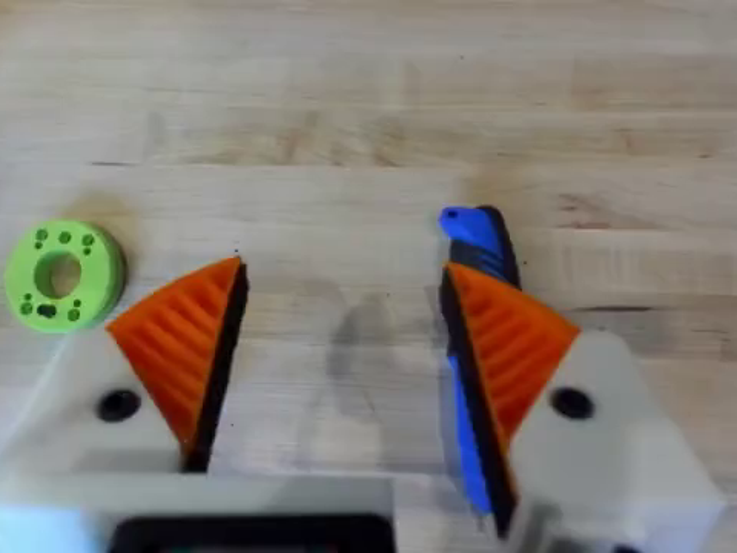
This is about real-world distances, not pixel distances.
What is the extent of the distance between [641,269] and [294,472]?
289 millimetres

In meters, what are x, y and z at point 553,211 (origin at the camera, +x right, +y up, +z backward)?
(0.137, 0.049, -0.426)

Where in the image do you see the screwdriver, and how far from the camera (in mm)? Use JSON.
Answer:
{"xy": [479, 252], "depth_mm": 387}

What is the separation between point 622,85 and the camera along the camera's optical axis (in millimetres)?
440

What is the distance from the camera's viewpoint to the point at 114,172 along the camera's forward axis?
17.54 inches

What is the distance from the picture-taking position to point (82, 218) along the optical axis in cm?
44.0

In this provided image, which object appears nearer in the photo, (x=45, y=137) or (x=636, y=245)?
(x=636, y=245)

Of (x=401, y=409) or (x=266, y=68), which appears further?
(x=266, y=68)

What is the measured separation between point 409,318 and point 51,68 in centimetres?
37.0

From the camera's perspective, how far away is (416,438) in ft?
1.328

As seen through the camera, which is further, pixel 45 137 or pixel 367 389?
pixel 45 137

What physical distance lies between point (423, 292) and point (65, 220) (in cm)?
29.2

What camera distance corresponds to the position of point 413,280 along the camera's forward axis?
0.422 metres

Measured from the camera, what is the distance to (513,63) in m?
0.446

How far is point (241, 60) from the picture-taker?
0.456 meters

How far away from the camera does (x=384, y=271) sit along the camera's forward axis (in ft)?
1.392

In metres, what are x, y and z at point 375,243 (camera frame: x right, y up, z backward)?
(0.005, 0.025, -0.428)

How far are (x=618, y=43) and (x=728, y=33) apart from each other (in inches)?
3.18
